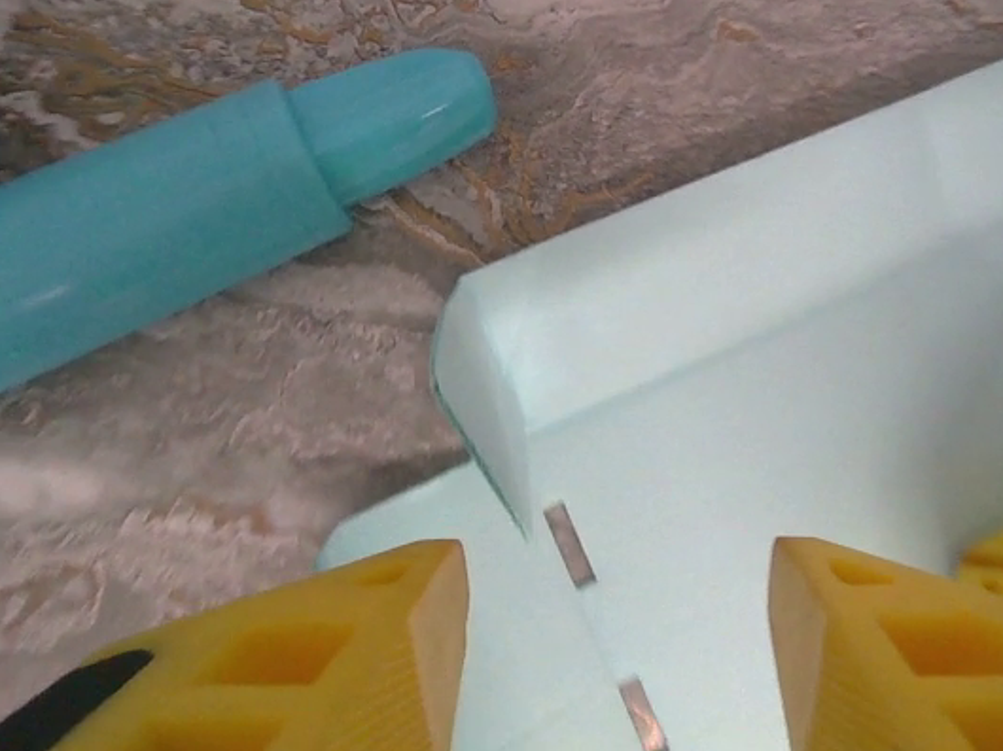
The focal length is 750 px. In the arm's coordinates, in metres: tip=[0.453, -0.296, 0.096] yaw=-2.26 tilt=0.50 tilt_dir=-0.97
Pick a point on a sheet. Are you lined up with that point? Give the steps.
Sheet: pixel (843, 398)
Where the gripper would land: (564, 469)
Gap right in the picture ≈ 0.068 m
Gap up in the picture ≈ 0.016 m
Picture right, in the arm's axes = (cos(yaw), sin(yaw)) = (cos(-2.26), sin(-2.26)) = (-0.636, -0.772)
Picture up, in the arm's axes = (-sin(yaw), cos(yaw)) = (0.772, -0.636)
Move = gap right × picture right + gap up × picture up = 0.068 × (-0.636, -0.772) + 0.016 × (0.772, -0.636) = (-0.031, -0.063) m
New position = tip + move = (0.453, -0.296) + (-0.031, -0.063) = (0.422, -0.359) m
Length of the move = √((-0.031)² + (-0.063)²) = 0.070 m
Lined up (within 0.02 m)? 0.070 ≥ 0.02, so no
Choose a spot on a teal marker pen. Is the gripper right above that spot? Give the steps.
Teal marker pen: pixel (180, 218)
Where the gripper would land: (564, 469)
Gap right in the picture ≈ -0.070 m
Gap up in the picture ≈ 0.051 m
Picture right, in the arm's axes = (cos(yaw), sin(yaw)) = (cos(-2.26), sin(-2.26)) = (-0.636, -0.772)
Picture up, in the arm's axes = (-sin(yaw), cos(yaw)) = (0.772, -0.636)
Move = gap right × picture right + gap up × picture up = -0.070 × (-0.636, -0.772) + 0.051 × (0.772, -0.636) = (0.084, 0.022) m
New position = tip + move = (0.453, -0.296) + (0.084, 0.022) = (0.537, -0.274) m
Length of the move = √(0.084² + 0.022²) = 0.087 m
Lined up (within 0.02 m)? 0.087 ≥ 0.02, so no
